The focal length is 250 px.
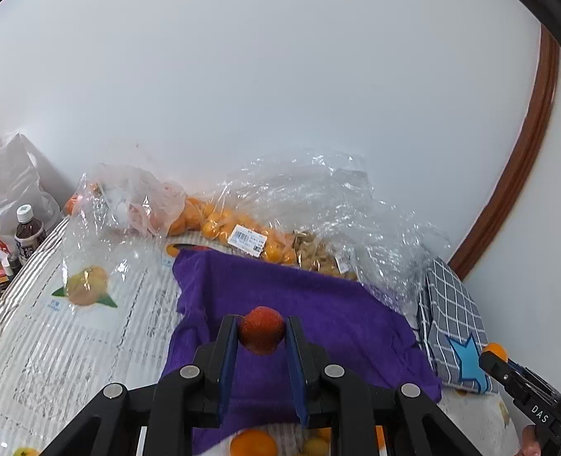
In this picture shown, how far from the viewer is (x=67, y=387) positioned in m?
0.133

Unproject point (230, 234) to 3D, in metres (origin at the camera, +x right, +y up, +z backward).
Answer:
(-0.083, -0.010, -0.417)

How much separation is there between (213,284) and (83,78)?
0.462m

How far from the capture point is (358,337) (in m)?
0.334

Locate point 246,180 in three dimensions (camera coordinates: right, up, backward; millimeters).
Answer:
(-59, 86, -448)

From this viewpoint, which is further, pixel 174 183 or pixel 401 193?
pixel 401 193

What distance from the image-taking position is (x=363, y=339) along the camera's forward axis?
13.28 inches

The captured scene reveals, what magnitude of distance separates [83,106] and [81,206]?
25.2 centimetres

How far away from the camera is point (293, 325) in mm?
110

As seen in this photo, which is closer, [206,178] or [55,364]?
[55,364]

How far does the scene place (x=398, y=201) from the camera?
21.59 inches

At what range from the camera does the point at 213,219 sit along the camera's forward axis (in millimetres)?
420

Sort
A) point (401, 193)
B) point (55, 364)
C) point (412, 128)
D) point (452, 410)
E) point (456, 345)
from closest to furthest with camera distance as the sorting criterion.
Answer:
1. point (55, 364)
2. point (452, 410)
3. point (456, 345)
4. point (412, 128)
5. point (401, 193)

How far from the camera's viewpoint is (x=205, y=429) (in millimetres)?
155

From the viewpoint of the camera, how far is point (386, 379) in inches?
11.06

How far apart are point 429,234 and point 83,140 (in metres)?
0.649

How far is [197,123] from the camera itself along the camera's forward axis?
40.9 centimetres

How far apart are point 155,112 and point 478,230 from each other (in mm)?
859

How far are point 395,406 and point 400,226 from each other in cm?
35.2

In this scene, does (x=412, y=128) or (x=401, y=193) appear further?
(x=401, y=193)

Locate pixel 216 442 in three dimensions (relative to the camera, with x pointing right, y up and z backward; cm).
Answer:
(-5.3, -18.4, -15.6)

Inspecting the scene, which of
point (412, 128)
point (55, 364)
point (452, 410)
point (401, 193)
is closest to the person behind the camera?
point (55, 364)

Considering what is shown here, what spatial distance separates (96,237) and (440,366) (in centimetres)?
54.7
